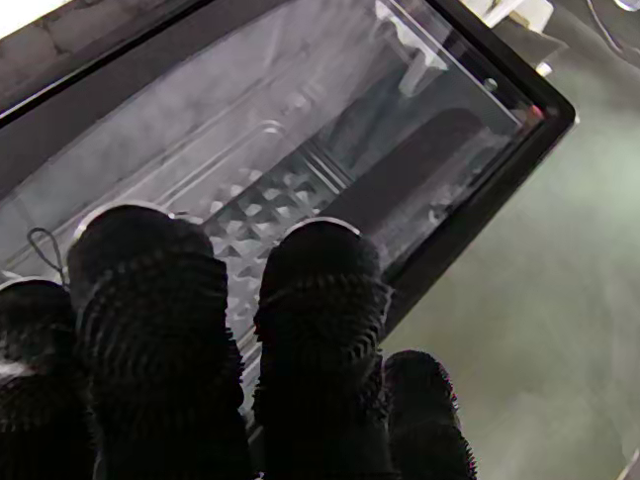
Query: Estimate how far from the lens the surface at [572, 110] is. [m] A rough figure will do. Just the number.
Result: 0.28
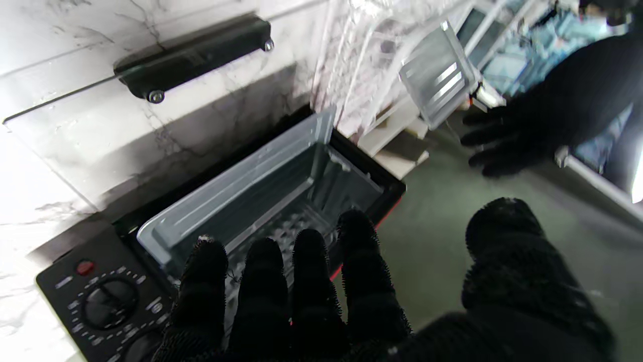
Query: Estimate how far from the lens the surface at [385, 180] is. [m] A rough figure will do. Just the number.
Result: 0.34
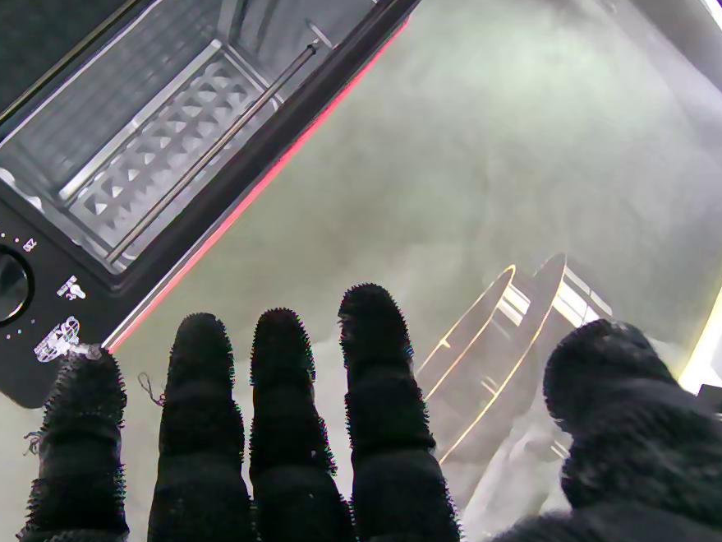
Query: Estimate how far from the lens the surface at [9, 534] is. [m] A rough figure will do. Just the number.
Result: 0.45
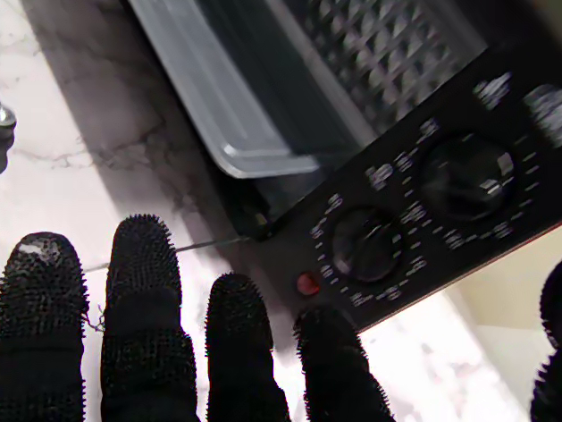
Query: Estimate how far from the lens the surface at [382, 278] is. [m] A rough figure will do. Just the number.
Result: 0.23
